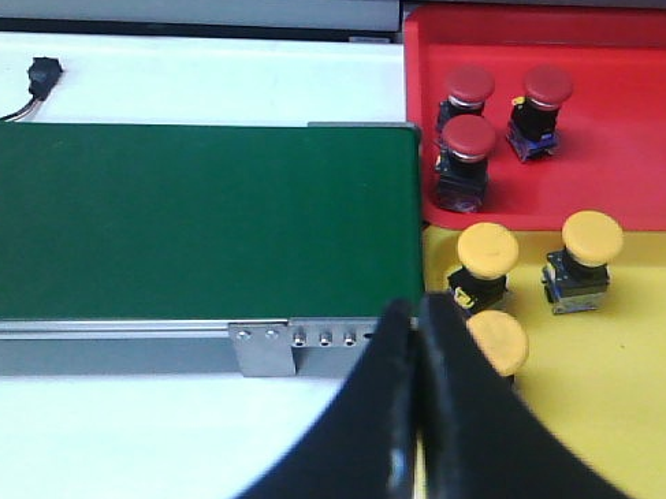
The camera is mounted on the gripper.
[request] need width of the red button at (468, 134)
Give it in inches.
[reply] 1.4 in
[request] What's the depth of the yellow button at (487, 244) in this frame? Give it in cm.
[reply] 40.7 cm
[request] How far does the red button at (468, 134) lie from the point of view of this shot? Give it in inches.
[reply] 18.2 in
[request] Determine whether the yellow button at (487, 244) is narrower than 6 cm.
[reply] Yes
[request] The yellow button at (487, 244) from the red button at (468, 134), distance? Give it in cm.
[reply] 8.8 cm
